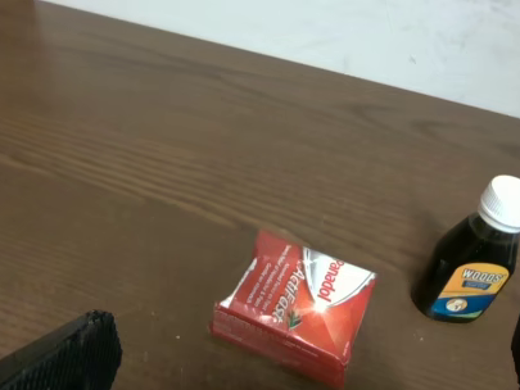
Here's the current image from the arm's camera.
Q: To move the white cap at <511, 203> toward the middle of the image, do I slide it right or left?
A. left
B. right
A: A.
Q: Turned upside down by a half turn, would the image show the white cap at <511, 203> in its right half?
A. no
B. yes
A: A.
